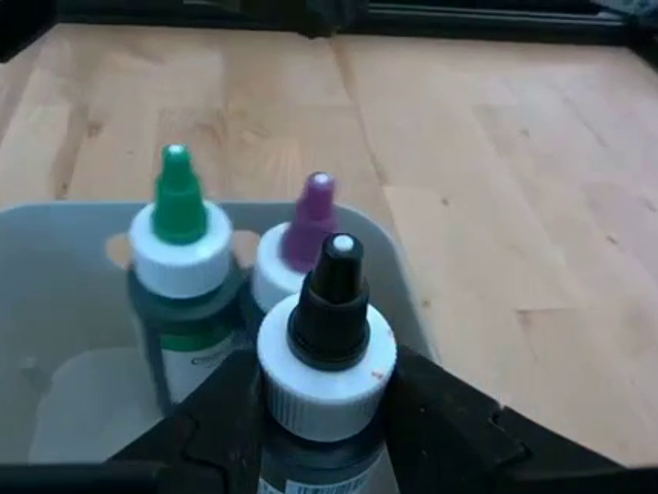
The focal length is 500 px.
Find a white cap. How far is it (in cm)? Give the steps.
Pixel: (324, 404)
Edges: (260, 360), (387, 381)
Size in pixels = sqrt((387 - 260)**2 + (381 - 360)**2) = 129 px
Physical size ~ 2.3 cm
Distance from the camera = focal length * physical size / size in pixels = 500 * 2.3 / 129 = 8.9 cm
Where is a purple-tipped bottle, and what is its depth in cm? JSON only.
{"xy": [290, 246], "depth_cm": 12.4}
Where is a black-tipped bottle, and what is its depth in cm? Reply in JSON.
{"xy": [327, 347], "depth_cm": 8.6}
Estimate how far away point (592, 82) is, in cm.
42.4
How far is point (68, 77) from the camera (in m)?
0.362
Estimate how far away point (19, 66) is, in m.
0.366
